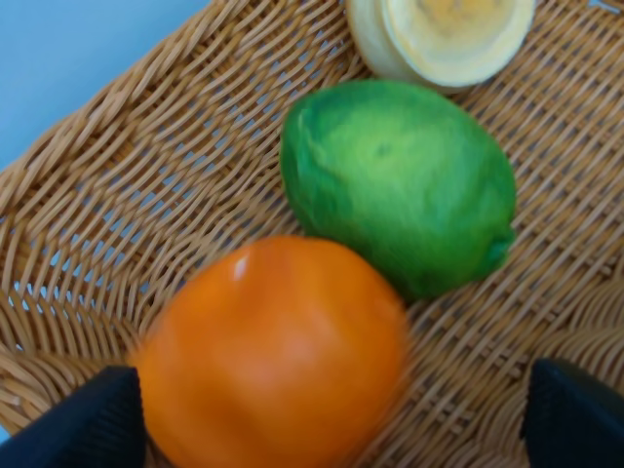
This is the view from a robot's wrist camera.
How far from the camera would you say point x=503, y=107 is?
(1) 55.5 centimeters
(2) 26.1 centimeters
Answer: 2
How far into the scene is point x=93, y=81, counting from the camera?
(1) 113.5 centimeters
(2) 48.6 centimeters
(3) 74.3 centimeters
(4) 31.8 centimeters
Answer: 4
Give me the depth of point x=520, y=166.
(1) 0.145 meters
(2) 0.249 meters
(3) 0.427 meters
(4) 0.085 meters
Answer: 2
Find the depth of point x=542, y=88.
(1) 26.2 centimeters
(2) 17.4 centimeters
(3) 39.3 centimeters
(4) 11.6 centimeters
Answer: 1
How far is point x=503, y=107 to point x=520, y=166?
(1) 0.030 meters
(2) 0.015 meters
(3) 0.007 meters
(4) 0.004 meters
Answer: 1
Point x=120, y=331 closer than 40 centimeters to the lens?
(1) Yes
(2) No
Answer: 1
